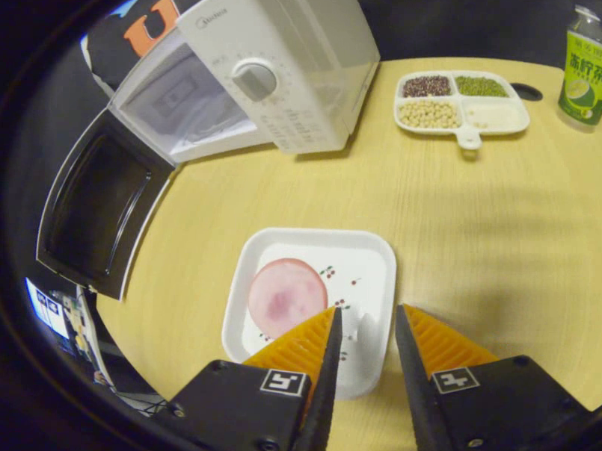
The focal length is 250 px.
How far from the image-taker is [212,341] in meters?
0.230

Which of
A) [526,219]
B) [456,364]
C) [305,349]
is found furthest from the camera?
[526,219]

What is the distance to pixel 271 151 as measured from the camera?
0.327m

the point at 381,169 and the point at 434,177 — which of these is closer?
the point at 434,177

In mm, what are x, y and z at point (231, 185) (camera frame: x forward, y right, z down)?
(335, -103, -63)

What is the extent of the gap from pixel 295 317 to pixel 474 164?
0.740 feet

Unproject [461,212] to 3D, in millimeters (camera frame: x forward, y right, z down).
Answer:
(163, 129, -11)

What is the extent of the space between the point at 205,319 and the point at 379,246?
0.721ft

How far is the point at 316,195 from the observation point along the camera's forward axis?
247 mm

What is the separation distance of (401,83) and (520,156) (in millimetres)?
201

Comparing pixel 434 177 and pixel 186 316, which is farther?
pixel 186 316

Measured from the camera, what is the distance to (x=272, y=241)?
238 mm

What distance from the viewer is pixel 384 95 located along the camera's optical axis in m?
0.280

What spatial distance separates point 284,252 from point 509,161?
0.241 metres

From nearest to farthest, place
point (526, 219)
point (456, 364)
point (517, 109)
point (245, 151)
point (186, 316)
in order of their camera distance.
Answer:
point (456, 364) < point (526, 219) < point (517, 109) < point (186, 316) < point (245, 151)

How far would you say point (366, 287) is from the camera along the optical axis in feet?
0.578

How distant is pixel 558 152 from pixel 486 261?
165 mm

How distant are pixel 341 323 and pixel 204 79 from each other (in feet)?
1.609

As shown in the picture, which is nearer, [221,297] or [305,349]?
[305,349]

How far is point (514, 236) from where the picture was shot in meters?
0.130

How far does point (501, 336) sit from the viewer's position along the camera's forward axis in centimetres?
10.6

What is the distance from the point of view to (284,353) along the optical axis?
0.320ft

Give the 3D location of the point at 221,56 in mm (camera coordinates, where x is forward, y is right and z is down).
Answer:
(144, -79, -154)
